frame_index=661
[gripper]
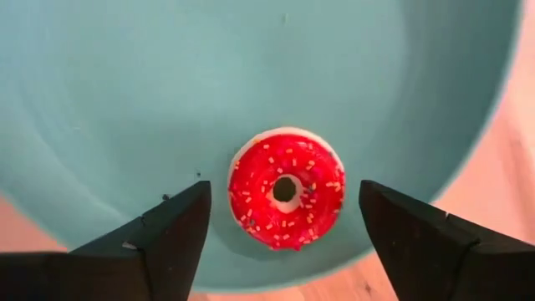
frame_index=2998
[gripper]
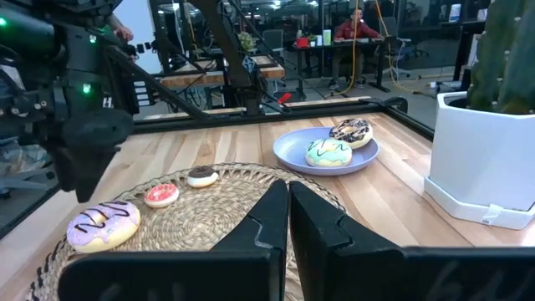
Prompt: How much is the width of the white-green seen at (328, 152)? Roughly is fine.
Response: 0.08 m

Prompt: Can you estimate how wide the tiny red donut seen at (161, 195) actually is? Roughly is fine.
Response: 0.05 m

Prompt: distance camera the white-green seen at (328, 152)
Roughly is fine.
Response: 0.47 m

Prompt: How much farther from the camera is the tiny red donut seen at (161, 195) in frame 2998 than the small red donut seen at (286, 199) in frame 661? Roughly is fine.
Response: 0.29 m

